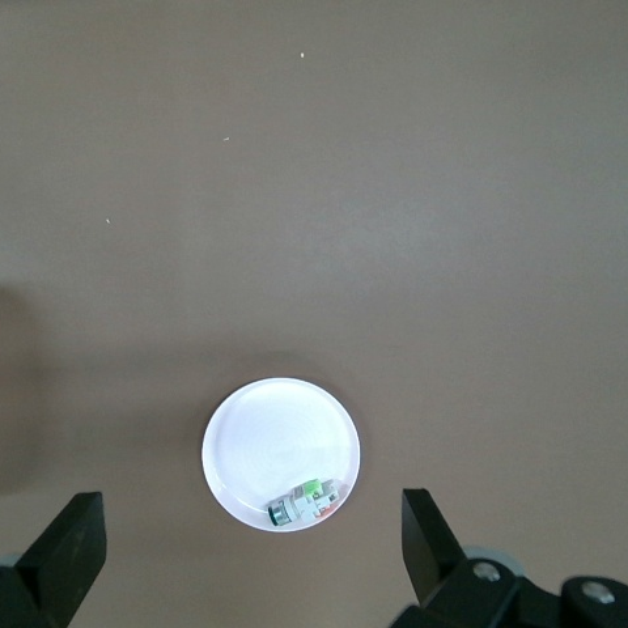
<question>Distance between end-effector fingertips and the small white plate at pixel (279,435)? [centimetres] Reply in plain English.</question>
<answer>The gap is 44.6 cm.</answer>
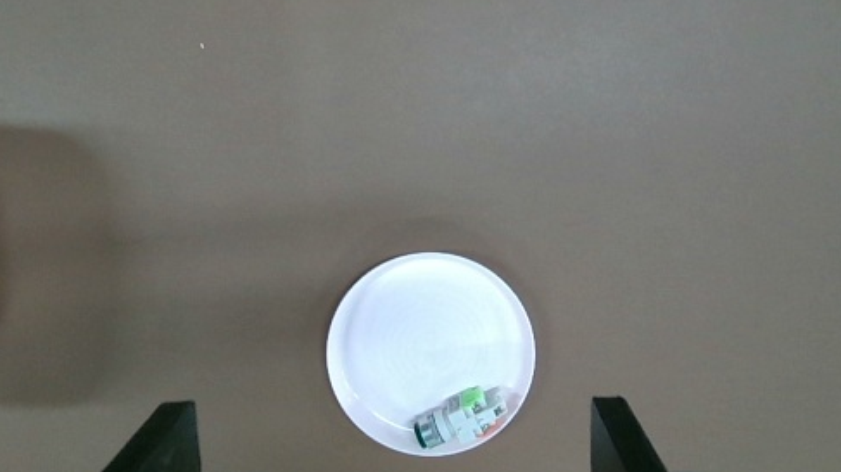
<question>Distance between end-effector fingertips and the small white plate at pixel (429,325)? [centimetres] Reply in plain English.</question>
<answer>The gap is 44.6 cm.</answer>
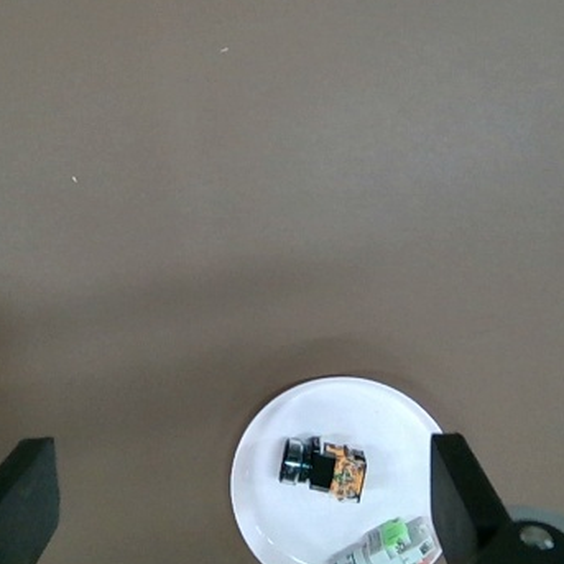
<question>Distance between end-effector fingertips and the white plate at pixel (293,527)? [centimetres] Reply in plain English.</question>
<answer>The gap is 41.9 cm.</answer>
